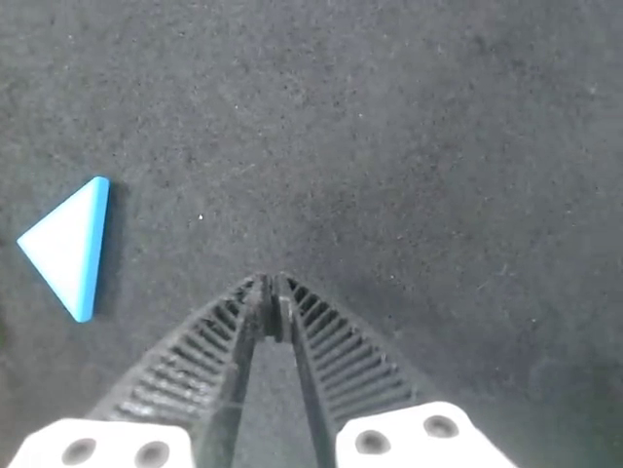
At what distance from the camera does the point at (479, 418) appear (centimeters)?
About 13.9 cm from the camera.

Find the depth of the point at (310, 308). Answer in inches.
About 4.6 in from the camera.

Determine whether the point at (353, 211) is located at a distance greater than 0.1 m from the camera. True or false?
true

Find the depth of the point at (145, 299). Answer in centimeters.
14.9 cm.

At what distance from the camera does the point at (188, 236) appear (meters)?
0.149 m from the camera.

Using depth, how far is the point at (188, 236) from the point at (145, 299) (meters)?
The distance is about 0.026 m.

